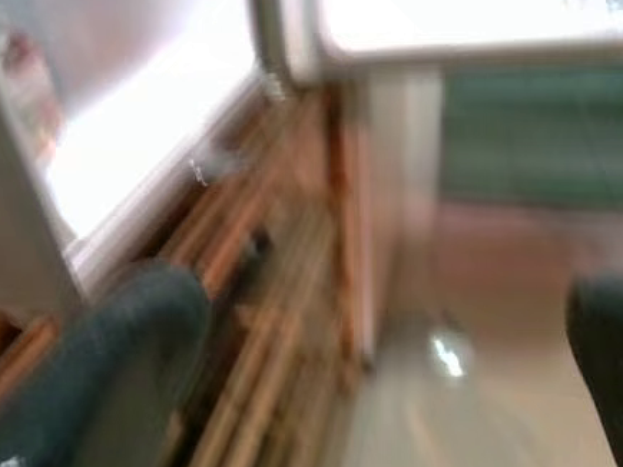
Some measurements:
**Question:** Is it the case that the spot at pixel (49, 287) is closer to the camera than the spot at pixel (155, 363)? True or false?
**Answer:** False.

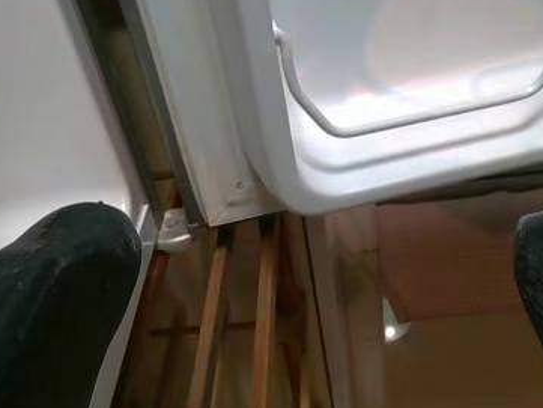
**Question:** Is it the case that the spot at pixel (509, 88) is closer to the camera than the spot at pixel (369, 283)? True or false?
**Answer:** True.

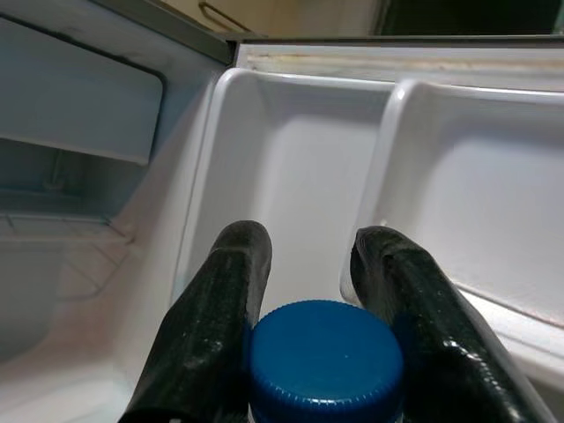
**Question:** Is it the case that the spot at pixel (106, 21) is closer to the camera than the spot at pixel (100, 366)? True or false?
**Answer:** True.

